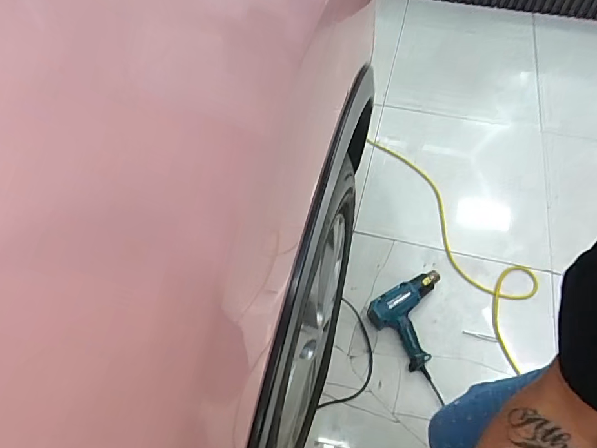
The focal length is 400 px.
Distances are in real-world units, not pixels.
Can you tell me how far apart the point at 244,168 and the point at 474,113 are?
3.287ft

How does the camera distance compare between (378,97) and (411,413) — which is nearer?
(411,413)

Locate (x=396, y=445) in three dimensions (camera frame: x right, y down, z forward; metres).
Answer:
(0.244, 0.548, 0.990)

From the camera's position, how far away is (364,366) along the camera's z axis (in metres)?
1.092

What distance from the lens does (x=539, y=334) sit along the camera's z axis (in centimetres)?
109.8

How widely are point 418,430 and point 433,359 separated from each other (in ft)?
0.611

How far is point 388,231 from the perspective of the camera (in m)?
1.341

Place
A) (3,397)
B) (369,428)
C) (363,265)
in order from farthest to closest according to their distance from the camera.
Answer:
(363,265)
(369,428)
(3,397)

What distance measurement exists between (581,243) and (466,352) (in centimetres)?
136.1

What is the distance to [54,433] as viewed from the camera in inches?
25.90

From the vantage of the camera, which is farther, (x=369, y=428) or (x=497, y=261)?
(x=497, y=261)

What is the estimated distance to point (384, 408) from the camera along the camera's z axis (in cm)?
103.5

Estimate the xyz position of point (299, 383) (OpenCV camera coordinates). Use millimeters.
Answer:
(3, 309, 787)

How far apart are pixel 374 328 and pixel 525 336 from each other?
419mm

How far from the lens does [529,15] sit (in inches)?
75.86

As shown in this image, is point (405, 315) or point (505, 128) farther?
point (505, 128)

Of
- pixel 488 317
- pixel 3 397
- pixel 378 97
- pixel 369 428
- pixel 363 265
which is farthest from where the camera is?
pixel 378 97

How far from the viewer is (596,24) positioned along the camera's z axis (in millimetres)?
1886

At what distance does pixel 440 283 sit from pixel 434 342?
17.2cm

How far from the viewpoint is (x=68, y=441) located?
0.664m

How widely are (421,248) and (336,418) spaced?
58.2 centimetres

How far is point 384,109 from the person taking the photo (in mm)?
1624

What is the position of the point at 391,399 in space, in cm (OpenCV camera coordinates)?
(24.4, 45.7, 104.4)
